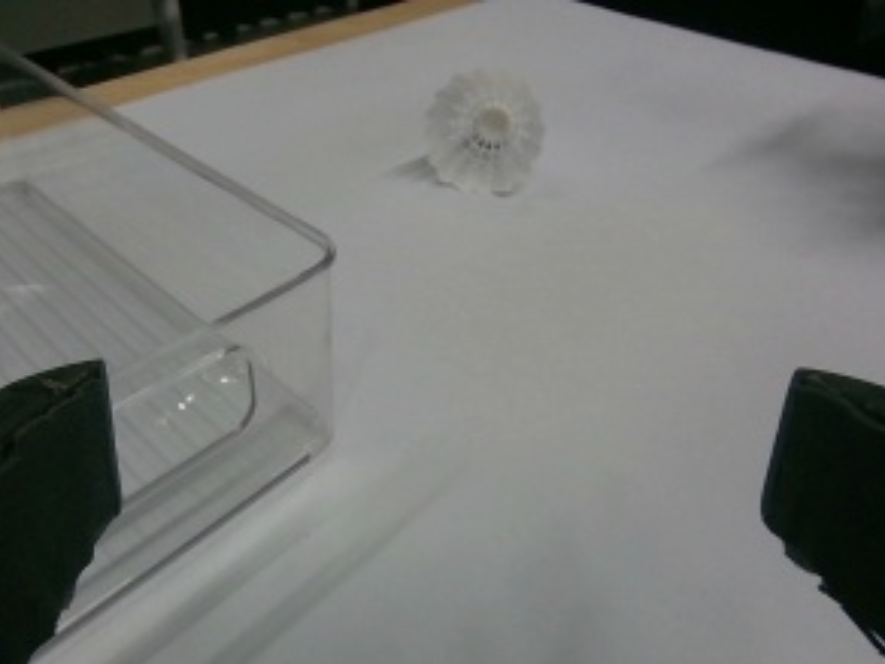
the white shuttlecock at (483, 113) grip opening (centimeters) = 5.9
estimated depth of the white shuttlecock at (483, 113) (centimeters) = 34.4
